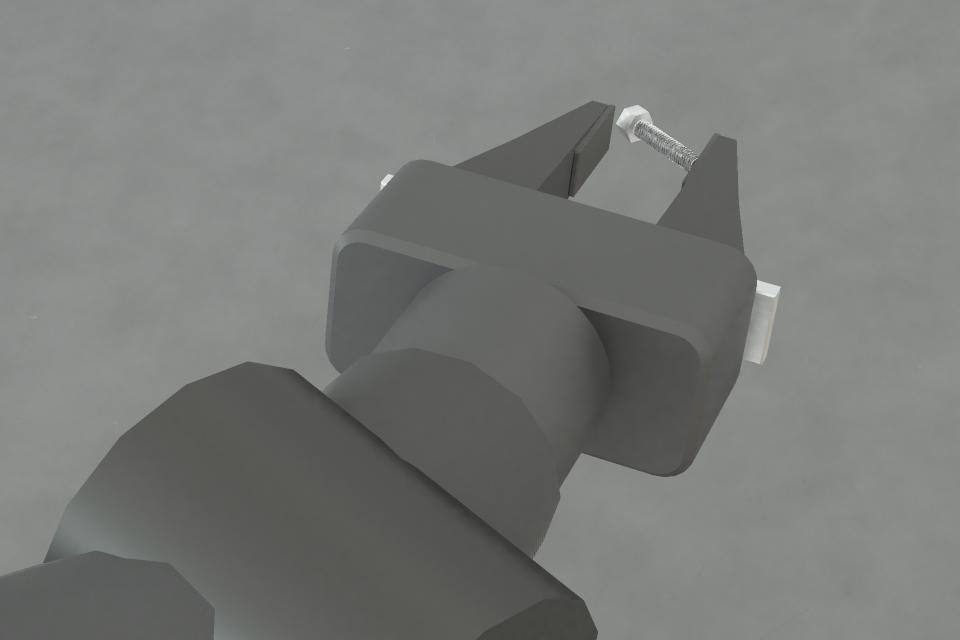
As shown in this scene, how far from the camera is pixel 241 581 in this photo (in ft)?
1.61

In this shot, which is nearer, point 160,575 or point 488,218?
point 160,575

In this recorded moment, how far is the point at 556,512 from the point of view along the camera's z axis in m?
1.88

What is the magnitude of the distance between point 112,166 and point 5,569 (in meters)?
0.42

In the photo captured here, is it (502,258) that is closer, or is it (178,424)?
(178,424)

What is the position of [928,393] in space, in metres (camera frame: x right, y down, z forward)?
(0.362, 0.059, 1.941)

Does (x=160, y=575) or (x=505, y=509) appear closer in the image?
(x=160, y=575)

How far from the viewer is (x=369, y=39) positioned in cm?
221.7

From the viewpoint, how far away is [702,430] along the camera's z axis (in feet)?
2.03

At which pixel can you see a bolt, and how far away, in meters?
(644, 130), 0.731 meters

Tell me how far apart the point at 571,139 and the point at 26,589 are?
0.27 meters

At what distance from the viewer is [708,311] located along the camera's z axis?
609 mm

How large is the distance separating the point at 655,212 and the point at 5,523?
23.97 inches

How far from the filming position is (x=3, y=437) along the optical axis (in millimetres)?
1952

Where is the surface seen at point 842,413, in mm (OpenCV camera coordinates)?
(291, 75, 1932)

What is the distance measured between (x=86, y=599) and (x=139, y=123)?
1705 mm

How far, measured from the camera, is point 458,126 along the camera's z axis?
214.5 centimetres

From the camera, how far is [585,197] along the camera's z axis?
208.6 cm
